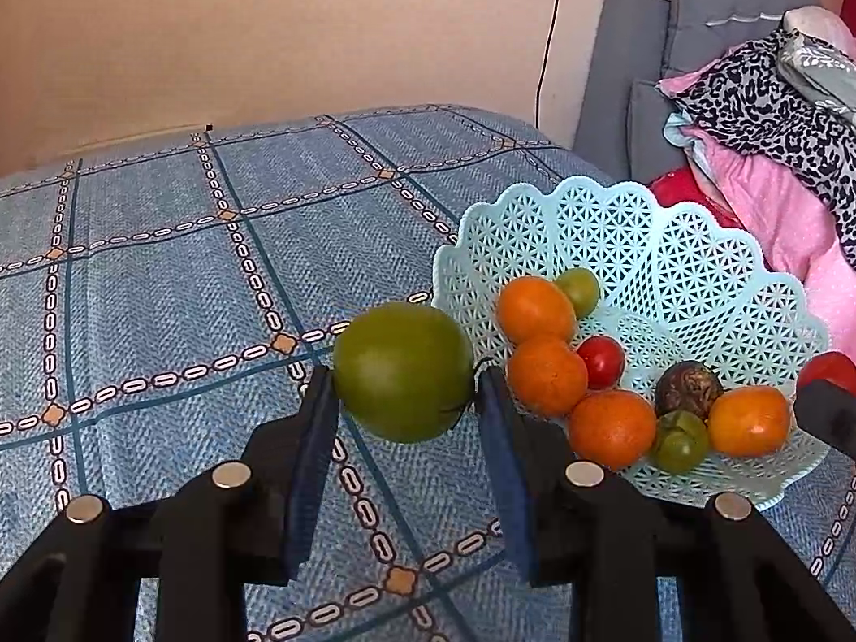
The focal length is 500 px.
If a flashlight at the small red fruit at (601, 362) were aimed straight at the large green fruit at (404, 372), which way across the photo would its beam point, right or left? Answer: Left
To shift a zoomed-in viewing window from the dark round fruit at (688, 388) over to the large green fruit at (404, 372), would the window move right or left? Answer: Left
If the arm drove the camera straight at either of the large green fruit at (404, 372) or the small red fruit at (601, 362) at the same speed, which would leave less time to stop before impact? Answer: The large green fruit
